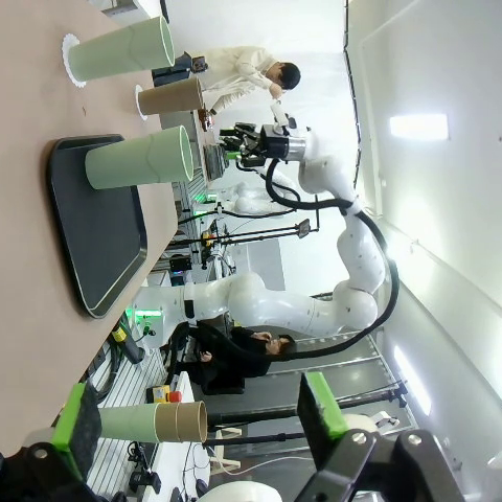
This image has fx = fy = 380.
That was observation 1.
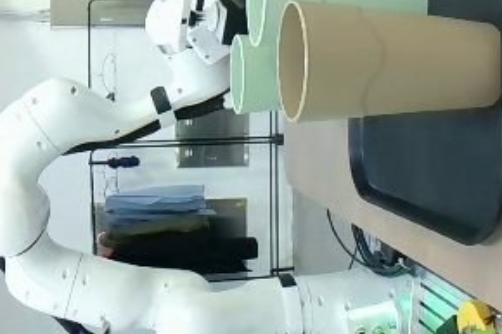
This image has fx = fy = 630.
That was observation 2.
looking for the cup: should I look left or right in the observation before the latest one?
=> left
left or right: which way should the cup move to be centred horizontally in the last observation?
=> left
